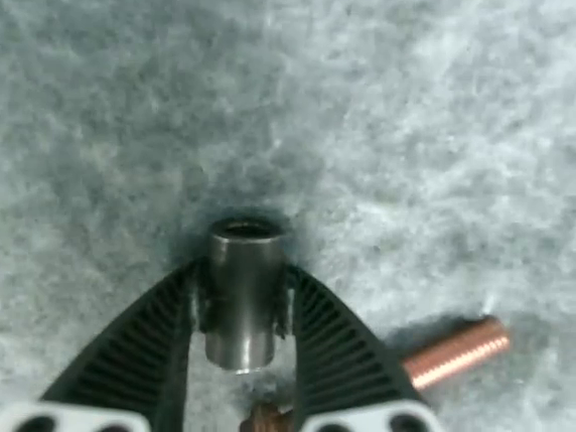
how long is the dark sleeve actually, not in the image
Use a full sentence.
The span of the dark sleeve along its longest direction is 3.8 cm.

Tell me how wide the dark sleeve is. Use a full sentence.
The dark sleeve measures 2.4 cm across.

Estimate the camera's range to the copper bolt. Use a full sentence.
Along the camera's viewing axis, the copper bolt is 12.0 cm out.

What distance separates the dark sleeve from the camera? Use a full sentence.
From the look of it, the dark sleeve is 10.8 cm from the camera.

